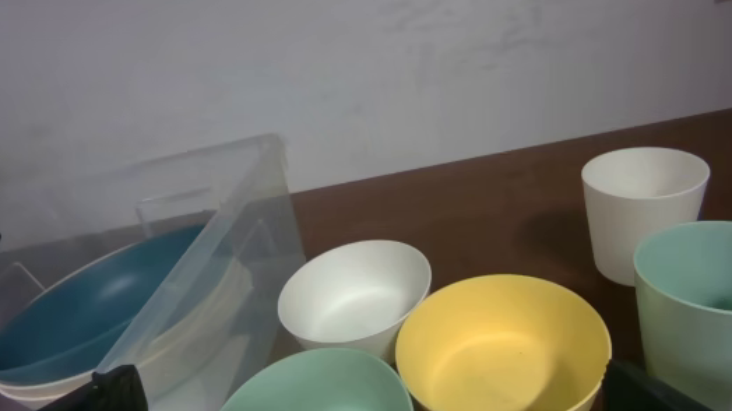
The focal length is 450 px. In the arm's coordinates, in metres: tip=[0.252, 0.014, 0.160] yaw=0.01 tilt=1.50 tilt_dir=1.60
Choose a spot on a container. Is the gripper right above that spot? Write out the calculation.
Container: pixel (196, 337)
Where the gripper would land: below the image
Gap right in the image ~ -0.129 m
Gap up in the image ~ 0.142 m
Image right, in the arm's axes = (cos(yaw), sin(yaw)) = (cos(0.01), sin(0.01)) = (1.000, 0.010)
Image up, in the arm's axes = (-sin(yaw), cos(yaw)) = (-0.010, 1.000)
Move = gap right * image right + gap up * image up = -0.129 * (1.000, 0.010) + 0.142 * (-0.010, 1.000) = (-0.130, 0.141) m
Target = tip + move = (0.252, 0.014) + (-0.130, 0.141) = (0.122, 0.155) m
Length of the move = sqrt((-0.130)**2 + 0.141**2) = 0.192 m
Lined up (within 0.02 m)? 0.192 >= 0.02, so no
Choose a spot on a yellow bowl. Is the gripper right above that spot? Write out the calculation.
Yellow bowl: pixel (503, 341)
Where the gripper would land: below the image
Gap right in the image ~ 0.060 m
Gap up in the image ~ 0.172 m
Image right, in the arm's axes = (cos(yaw), sin(yaw)) = (cos(0.01), sin(0.01)) = (1.000, 0.010)
Image up, in the arm's axes = (-sin(yaw), cos(yaw)) = (-0.010, 1.000)
Move = gap right * image right + gap up * image up = 0.060 * (1.000, 0.010) + 0.172 * (-0.010, 1.000) = (0.058, 0.173) m
Target = tip + move = (0.252, 0.014) + (0.058, 0.173) = (0.310, 0.187) m
Length of the move = sqrt(0.058**2 + 0.173**2) = 0.182 m
Lined up (within 0.02 m)? 0.182 >= 0.02, so no
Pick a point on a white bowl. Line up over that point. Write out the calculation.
White bowl: pixel (348, 297)
Where the gripper would land: below the image
Gap right in the image ~ -0.055 m
Gap up in the image ~ 0.254 m
Image right, in the arm's axes = (cos(yaw), sin(yaw)) = (cos(0.01), sin(0.01)) = (1.000, 0.010)
Image up, in the arm's axes = (-sin(yaw), cos(yaw)) = (-0.010, 1.000)
Move = gap right * image right + gap up * image up = -0.055 * (1.000, 0.010) + 0.254 * (-0.010, 1.000) = (-0.058, 0.253) m
Target = tip + move = (0.252, 0.014) + (-0.058, 0.253) = (0.194, 0.267) m
Length of the move = sqrt((-0.058)**2 + 0.253**2) = 0.260 m
Lined up to begin with (within 0.02 m)? 0.260 >= 0.02, so no
